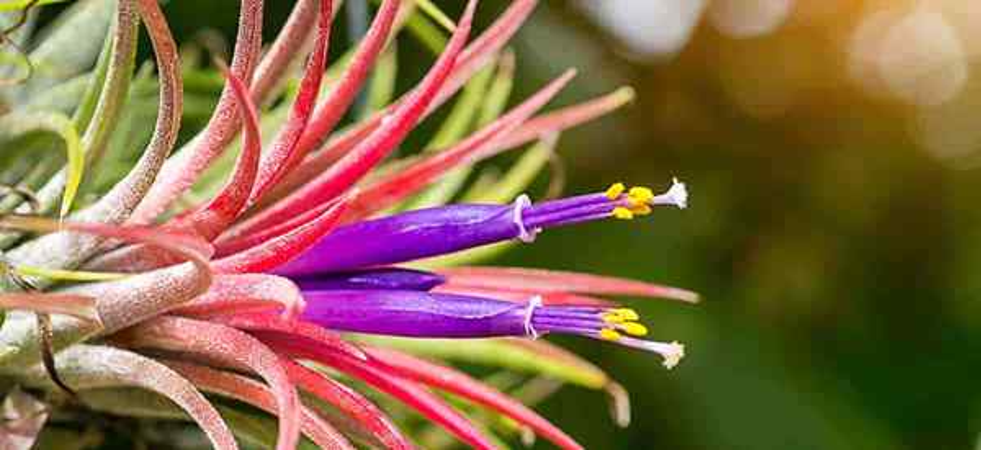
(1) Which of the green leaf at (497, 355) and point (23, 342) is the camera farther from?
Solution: the green leaf at (497, 355)
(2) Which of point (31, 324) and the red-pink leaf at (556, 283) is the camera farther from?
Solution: the red-pink leaf at (556, 283)
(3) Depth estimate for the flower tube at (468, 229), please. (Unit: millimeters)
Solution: approximately 224 mm
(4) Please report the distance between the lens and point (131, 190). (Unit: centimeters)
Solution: approximately 21.3 cm
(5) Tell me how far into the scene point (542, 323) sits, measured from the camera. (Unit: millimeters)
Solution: approximately 218 mm
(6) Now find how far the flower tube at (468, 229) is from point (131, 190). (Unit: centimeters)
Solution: approximately 3.9 cm
